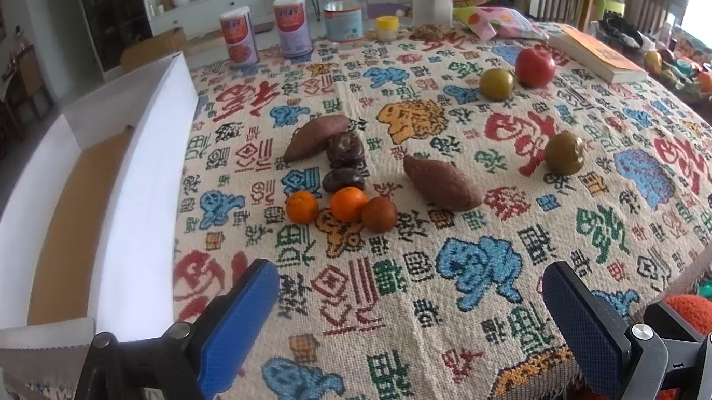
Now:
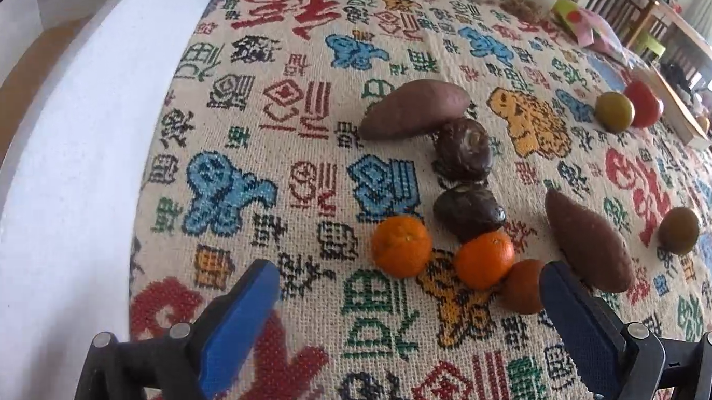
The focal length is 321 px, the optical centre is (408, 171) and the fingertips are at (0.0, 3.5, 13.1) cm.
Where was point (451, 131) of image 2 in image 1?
[331, 142]
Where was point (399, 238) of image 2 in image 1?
[294, 200]
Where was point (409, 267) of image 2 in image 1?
[301, 214]
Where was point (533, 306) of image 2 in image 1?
[383, 226]
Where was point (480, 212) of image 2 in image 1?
[338, 178]
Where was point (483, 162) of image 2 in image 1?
[354, 153]
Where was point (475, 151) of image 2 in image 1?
[348, 148]
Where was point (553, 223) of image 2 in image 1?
[410, 177]
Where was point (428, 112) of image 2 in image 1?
[316, 136]
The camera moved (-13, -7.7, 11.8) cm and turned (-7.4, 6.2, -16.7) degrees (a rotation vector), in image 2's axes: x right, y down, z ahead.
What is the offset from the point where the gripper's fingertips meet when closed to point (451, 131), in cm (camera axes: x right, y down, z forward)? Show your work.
Same point in image 1: (331, 142)
Lens distortion: small
Without the rotation = (331, 142) rotated by (7.4, -6.2, 16.7) degrees = (310, 71)
Disparity in x = 310 - 451 = -141 px
Pixels from centre = 310 - 408 = -98 px
Depth = (focal length · move right - pixels from centre · move ahead) / disparity = (321 · (-13) - (-98) · 11.8) / (-141) = (-4173 - (-1156.4)) / (-141) = -3016.6 / (-141) = 21.4 cm
Right of the camera = (x - centre x) · depth / focal length = (451 - 408) · 21.4 / 321 = 2.9 cm
Down from the camera = (y - centre y) · depth / focal length = (131 - 171) · 21.4 / 321 = -2.7 cm
From the fingertips = (right, down, depth) - fingertips = (2.9, -2.7, 21.4) - (0.0, 3.5, 13.1) = (2.9, -6.2, 8.3) cm
Between the fingers? no
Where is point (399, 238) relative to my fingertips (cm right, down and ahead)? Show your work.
Same point in image 1: (294, 200)
Lens distortion: small
Without the rotation = (294, 200) rotated by (7.4, -6.2, 16.7) degrees = (255, 118)
Disparity in x = 255 - 399 = -144 px
Pixels from centre = 255 - 408 = -153 px
Depth = (focal length · move right - pixels from centre · move ahead) / disparity = (321 · (-13) - (-153) · 11.8) / (-144) = (-4173 - (-1805.4)) / (-144) = -2367.6 / (-144) = 16.4 cm
Right of the camera = (x - centre x) · depth / focal length = (399 - 408) · 16.4 / 321 = -0.5 cm
Down from the camera = (y - centre y) · depth / focal length = (238 - 171) · 16.4 / 321 = 3.4 cm
From the fingertips = (right, down, depth) - fingertips = (-0.5, 3.4, 16.4) - (0.0, 3.5, 13.1) = (-0.5, -0.1, 3.3) cm
Between the fingers? no
